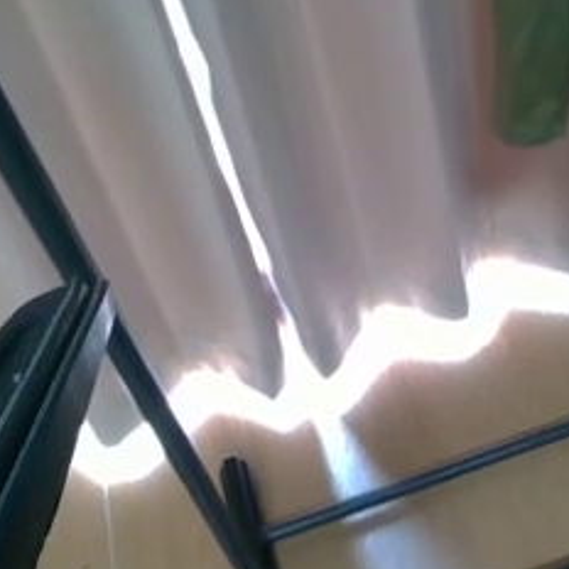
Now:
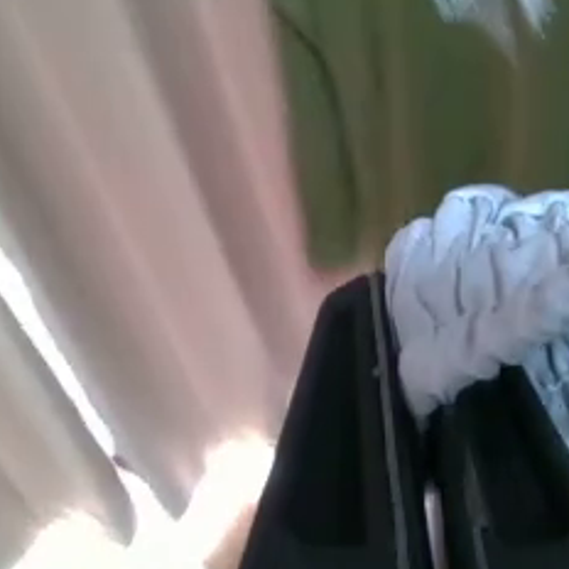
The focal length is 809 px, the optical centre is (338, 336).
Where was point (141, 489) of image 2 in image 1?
[292, 338]
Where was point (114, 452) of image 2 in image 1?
[276, 293]
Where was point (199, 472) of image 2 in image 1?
[354, 330]
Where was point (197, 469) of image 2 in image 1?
[351, 326]
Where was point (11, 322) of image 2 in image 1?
[195, 119]
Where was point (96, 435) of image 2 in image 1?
[260, 266]
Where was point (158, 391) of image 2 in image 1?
[326, 227]
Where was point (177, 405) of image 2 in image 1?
[342, 248]
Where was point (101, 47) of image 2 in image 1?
out of view
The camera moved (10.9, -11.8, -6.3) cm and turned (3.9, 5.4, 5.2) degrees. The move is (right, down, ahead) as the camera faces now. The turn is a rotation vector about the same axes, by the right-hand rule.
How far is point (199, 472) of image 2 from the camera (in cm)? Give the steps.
Same point in image 1: (354, 330)
Lens distortion: small
Without the rotation = (354, 330) rotated by (-3.9, -5.4, -5.2) degrees = (280, 387)
Shift in y = 387 - 472 = -85 px
Pixels from centre = 387 - 336 = 51 px
Depth = (focal length · move down - pixels from centre · move ahead) / shift = (809 · (-11.8) - 51 · (-6.3)) / (-85) = (-9546.2 - (-321.3)) / (-85) = -9224.9 / (-85) = 108.5 cm
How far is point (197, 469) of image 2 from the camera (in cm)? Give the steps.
Same point in image 1: (351, 326)
Lens distortion: small
Without the rotation = (351, 326) rotated by (-3.9, -5.4, -5.2) degrees = (276, 383)
Shift in y = 383 - 469 = -86 px
Pixels from centre = 383 - 336 = 47 px
Depth = (focal length · move down - pixels from centre · move ahead) / shift = (809 · (-11.8) - 47 · (-6.3)) / (-86) = (-9546.2 - (-296.1)) / (-86) = -9250.1 / (-86) = 107.6 cm
